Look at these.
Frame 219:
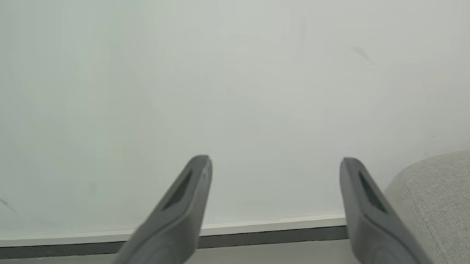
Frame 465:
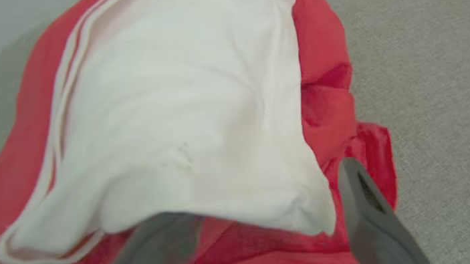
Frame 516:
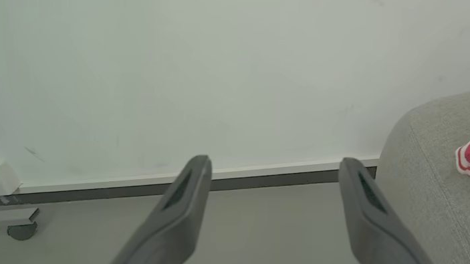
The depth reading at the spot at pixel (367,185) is 90 mm.
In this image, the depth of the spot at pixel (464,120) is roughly 351 mm.
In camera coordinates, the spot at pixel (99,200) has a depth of 982 mm.
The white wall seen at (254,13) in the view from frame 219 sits 588 mm from the camera.
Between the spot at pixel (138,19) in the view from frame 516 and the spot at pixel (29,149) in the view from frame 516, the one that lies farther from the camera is the spot at pixel (29,149) in the view from frame 516.
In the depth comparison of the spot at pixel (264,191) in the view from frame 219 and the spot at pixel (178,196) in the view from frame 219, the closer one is the spot at pixel (178,196) in the view from frame 219.
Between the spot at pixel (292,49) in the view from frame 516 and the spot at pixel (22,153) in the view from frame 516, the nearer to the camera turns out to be the spot at pixel (292,49) in the view from frame 516.
